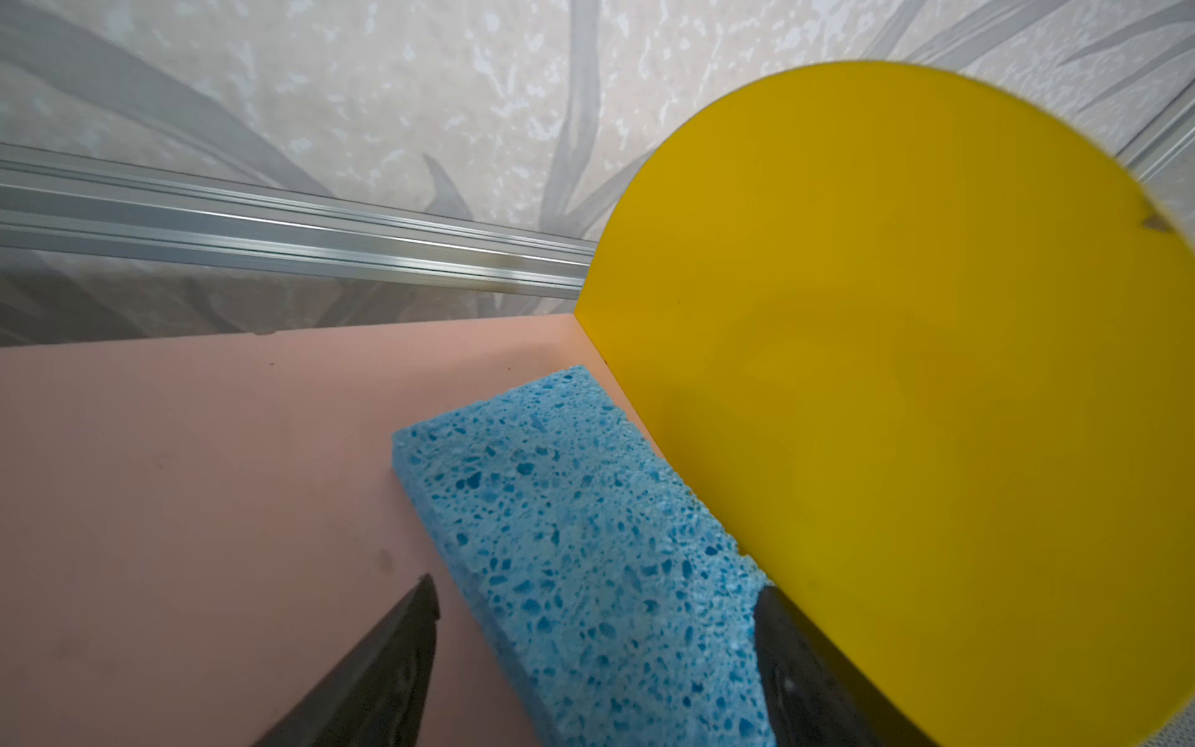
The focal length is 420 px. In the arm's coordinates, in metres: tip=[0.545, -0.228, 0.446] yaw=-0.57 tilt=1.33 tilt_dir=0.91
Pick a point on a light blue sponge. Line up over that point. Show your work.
Light blue sponge: at (607, 582)
Spot straight below the gripper: (572, 636)
Error right in the image ≈ 0.009 m
Error up in the image ≈ 0.013 m
Image right, in the arm's axes = (cos(yaw), sin(yaw)) = (cos(-0.57), sin(-0.57)) = (0.842, -0.540)
Image up, in the arm's axes = (-sin(yaw), cos(yaw)) = (0.540, 0.842)
Move = error right * image right + error up * image up = 0.009 * (0.842, -0.540) + 0.013 * (0.540, 0.842) = (0.015, 0.006) m
Target = tip + move = (0.545, -0.228) + (0.015, 0.006) = (0.560, -0.222) m
Length of the move = sqrt(0.015^2 + 0.006^2) = 0.016 m
Already lined up (within 0.02 m)? 0.016 < 0.02, so yes
